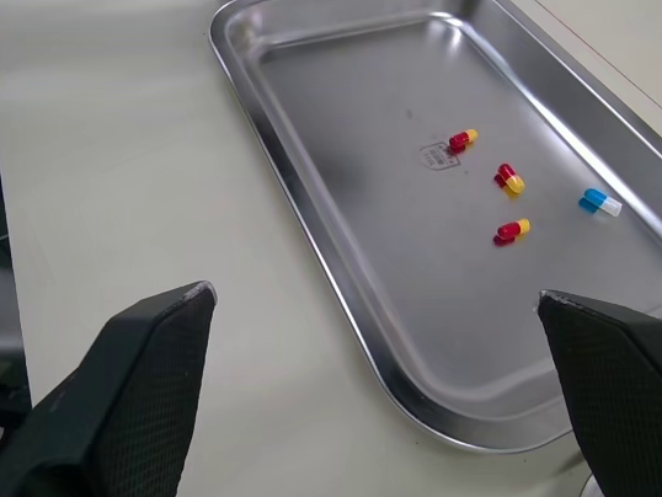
> What's the distance from my viewpoint to the point at (529, 6)?
A) 608 millimeters
B) 967 millimeters
C) 382 millimeters
C) 382 millimeters
> Give the depth of the point at (420, 182) relative to the camera.
A) 265 millimeters
B) 521 millimeters
A) 265 millimeters
> Which object lies further away from the lens, the point at (458, 365) or the point at (217, 47)?
A) the point at (217, 47)
B) the point at (458, 365)
A) the point at (217, 47)
